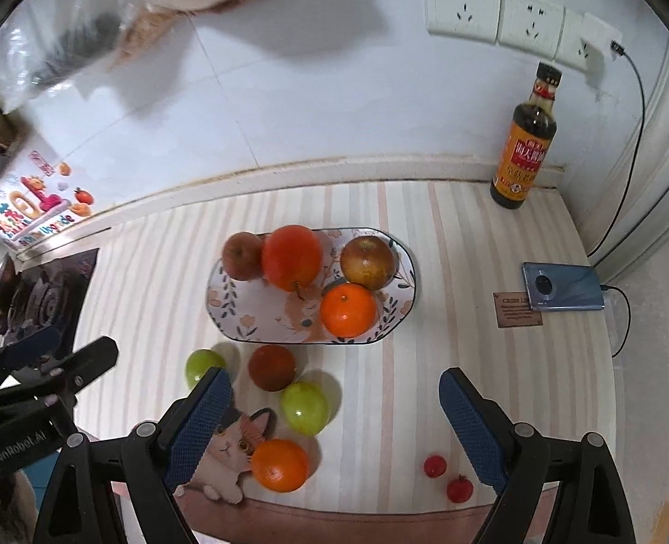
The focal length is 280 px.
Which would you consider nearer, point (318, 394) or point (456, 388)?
point (456, 388)

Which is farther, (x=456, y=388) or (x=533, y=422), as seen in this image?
(x=533, y=422)

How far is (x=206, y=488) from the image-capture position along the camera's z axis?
26.4 centimetres

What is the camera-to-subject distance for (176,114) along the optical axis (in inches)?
12.82

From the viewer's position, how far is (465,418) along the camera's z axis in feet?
0.263

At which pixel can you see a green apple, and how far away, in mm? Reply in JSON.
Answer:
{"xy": [304, 408], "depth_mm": 263}

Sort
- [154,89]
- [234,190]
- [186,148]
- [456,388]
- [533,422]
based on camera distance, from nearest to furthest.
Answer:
[456,388]
[533,422]
[154,89]
[186,148]
[234,190]

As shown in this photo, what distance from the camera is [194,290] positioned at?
40.4 centimetres

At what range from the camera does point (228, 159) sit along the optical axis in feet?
1.384

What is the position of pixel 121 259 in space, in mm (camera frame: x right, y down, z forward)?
(-440, -36, 471)

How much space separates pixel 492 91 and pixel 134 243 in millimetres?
678

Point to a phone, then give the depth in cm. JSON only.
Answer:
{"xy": [562, 285], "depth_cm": 31.4}

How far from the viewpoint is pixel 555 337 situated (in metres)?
0.291

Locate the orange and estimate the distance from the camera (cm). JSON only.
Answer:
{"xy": [280, 465], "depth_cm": 23.5}

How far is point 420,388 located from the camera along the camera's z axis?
29.6cm

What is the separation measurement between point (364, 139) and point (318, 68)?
13.4 centimetres

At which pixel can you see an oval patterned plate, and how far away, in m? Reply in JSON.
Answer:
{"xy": [239, 325], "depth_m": 0.351}

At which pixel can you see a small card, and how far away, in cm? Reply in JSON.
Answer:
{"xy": [518, 309], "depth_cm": 31.9}

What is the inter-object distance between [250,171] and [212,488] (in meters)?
0.482

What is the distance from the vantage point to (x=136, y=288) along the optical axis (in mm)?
428

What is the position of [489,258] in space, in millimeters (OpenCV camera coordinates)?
(217, -22, 358)

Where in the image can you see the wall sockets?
[496,12]

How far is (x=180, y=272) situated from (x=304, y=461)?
1.144ft
